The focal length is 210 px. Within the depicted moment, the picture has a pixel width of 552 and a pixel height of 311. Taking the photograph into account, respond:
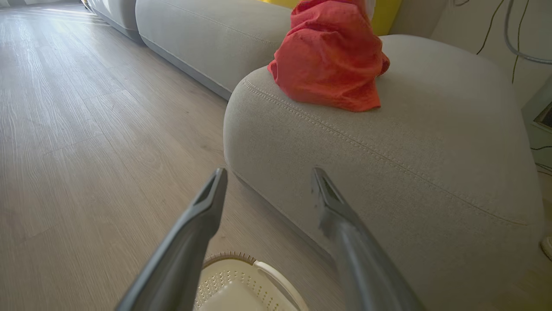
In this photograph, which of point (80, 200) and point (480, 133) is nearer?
point (480, 133)

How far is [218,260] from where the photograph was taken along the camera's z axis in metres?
0.343

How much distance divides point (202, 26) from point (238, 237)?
80.2 centimetres

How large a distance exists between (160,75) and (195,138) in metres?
0.605

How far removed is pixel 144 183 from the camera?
0.613 meters

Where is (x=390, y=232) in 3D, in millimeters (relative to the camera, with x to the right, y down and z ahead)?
(169, 120, 300)

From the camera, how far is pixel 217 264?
0.345 meters

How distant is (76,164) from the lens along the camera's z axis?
0.635 m

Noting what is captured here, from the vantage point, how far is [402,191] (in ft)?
0.930

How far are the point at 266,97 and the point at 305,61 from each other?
0.099 m

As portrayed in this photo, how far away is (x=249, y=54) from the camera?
0.718m

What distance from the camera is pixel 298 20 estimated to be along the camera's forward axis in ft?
1.246

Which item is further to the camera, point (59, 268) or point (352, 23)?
point (59, 268)

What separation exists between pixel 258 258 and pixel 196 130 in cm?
54.2

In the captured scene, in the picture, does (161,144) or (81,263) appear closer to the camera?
(81,263)

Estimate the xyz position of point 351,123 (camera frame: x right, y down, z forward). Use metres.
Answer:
(0.121, -0.040, 0.328)

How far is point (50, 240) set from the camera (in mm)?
462
